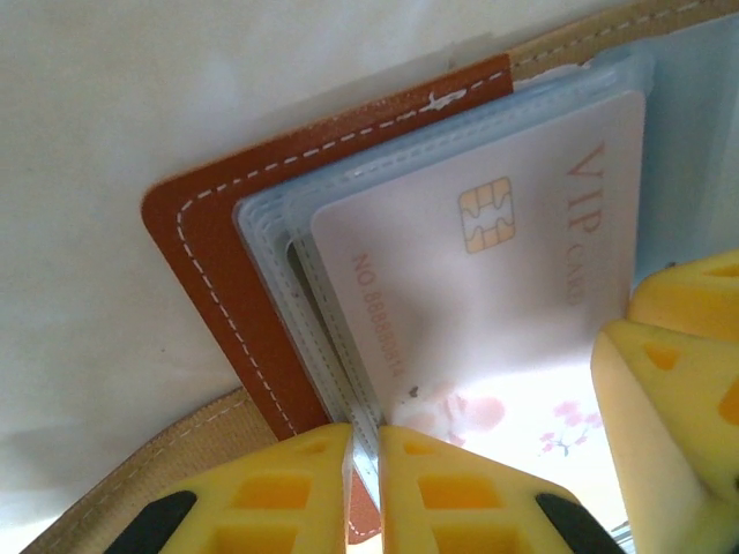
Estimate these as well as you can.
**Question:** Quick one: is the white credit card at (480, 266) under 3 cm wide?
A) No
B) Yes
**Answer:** A

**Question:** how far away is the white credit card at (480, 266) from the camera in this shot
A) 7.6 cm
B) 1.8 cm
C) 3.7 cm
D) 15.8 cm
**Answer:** A

